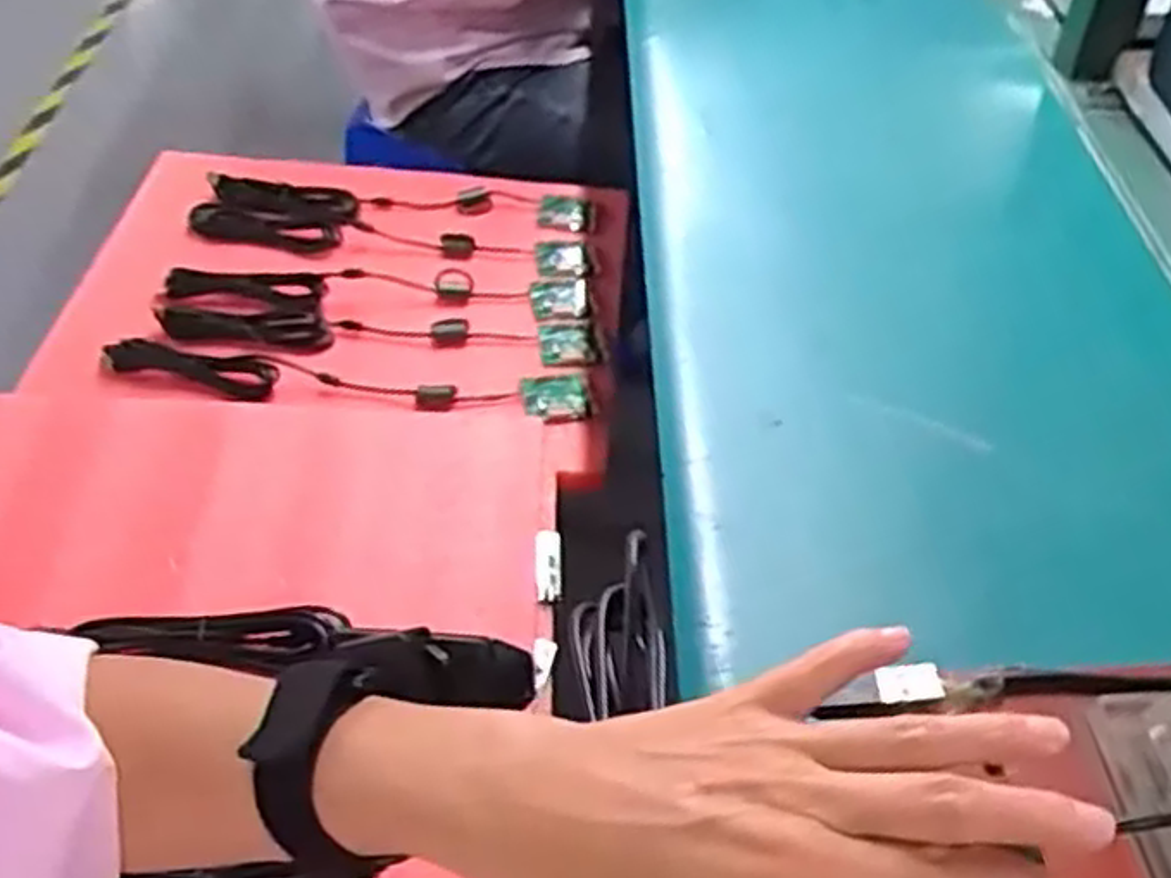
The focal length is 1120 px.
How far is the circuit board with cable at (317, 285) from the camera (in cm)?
104.0
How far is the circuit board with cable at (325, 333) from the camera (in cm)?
99.3
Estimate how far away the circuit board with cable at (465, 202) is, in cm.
113.8
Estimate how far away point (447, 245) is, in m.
1.083
